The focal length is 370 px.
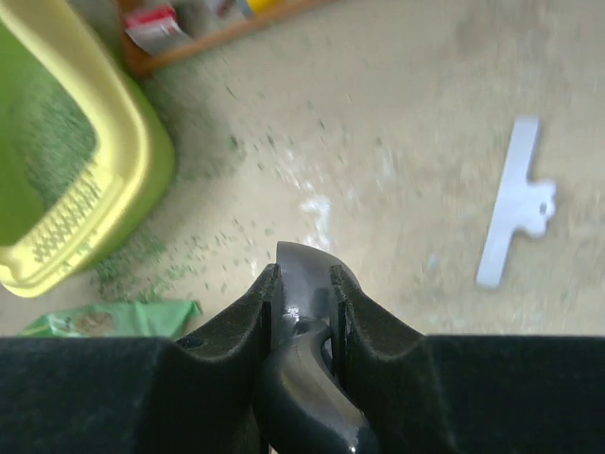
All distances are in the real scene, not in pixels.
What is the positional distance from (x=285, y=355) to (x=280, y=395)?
0.035ft

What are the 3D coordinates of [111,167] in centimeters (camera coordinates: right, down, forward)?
(-19.0, -6.2, 35.4)

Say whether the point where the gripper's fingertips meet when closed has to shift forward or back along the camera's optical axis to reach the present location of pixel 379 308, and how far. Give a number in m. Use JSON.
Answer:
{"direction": "back", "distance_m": 0.050}

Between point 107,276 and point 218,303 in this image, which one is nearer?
point 218,303

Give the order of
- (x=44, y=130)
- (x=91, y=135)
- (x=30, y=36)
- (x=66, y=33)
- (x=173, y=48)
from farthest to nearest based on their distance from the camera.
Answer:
(x=44, y=130)
(x=91, y=135)
(x=173, y=48)
(x=66, y=33)
(x=30, y=36)

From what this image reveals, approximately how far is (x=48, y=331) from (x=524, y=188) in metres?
0.482

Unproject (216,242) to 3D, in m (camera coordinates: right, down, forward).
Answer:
(-0.106, 0.012, 0.431)

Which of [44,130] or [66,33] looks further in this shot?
[44,130]

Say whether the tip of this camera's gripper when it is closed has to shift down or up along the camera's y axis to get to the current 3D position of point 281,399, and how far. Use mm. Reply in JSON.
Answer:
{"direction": "down", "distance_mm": 22}

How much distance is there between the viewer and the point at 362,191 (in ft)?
1.217

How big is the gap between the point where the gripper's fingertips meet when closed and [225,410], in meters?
0.091

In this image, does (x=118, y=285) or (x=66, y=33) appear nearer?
(x=66, y=33)

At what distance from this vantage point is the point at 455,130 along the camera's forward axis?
0.340 metres

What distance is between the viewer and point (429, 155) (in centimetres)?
34.8

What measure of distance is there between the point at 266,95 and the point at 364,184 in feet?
0.495

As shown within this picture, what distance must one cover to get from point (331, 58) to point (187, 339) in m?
0.368

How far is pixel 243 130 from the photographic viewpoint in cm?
41.8

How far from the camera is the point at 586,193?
0.304 m

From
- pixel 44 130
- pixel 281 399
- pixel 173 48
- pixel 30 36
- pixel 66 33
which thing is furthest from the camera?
pixel 44 130

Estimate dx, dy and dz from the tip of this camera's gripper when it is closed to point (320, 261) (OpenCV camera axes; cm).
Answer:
(0.7, -0.3, 1.7)

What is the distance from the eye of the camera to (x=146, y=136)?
0.363 m

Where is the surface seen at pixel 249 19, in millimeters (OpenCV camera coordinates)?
(-64, -228, 395)

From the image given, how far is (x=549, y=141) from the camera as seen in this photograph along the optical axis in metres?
0.313

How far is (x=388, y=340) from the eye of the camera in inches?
3.04

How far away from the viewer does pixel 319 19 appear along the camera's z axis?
386mm

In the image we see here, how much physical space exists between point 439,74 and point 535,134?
0.334 ft

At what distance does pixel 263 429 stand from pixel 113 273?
47.5 cm
